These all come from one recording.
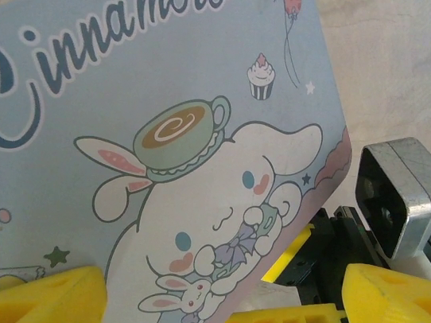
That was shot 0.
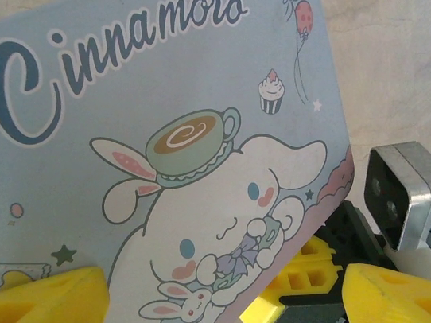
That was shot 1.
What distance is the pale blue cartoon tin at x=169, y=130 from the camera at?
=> It's roughly 113 millimeters from the lens.
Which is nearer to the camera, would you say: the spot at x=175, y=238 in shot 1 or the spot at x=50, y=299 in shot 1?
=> The spot at x=50, y=299 in shot 1, I think.
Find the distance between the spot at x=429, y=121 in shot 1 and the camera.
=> It's roughly 405 millimeters from the lens.
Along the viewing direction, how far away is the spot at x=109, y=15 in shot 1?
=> Somewhere near 97 millimeters.
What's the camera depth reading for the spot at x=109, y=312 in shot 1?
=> The depth is 108 millimeters.
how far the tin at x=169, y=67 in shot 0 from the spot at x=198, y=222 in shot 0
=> It's about 56 millimeters.
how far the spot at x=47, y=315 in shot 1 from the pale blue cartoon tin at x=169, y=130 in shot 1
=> Close to 67 millimeters.
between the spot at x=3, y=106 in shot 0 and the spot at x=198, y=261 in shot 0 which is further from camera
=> Probably the spot at x=198, y=261 in shot 0.
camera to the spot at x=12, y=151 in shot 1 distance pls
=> 86 millimeters or so.
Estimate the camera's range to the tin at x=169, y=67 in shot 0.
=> About 110 millimeters.
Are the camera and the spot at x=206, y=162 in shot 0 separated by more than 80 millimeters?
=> yes
